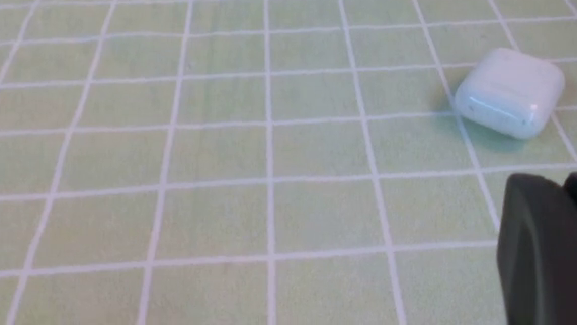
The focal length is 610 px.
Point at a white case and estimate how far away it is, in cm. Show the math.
Location: (508, 91)
Edge pixels: (468, 73), (553, 109)
Apparent span = sqrt((553 - 468)^2 + (109 - 73)^2) = 92 px
Actual span ≈ 4.3 cm
Depth = focal length * actual span / apparent span = 610 * 4.3 / 92 = 28.5 cm
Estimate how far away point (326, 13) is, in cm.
38.4
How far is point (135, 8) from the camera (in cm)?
38.9
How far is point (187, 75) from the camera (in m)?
0.338
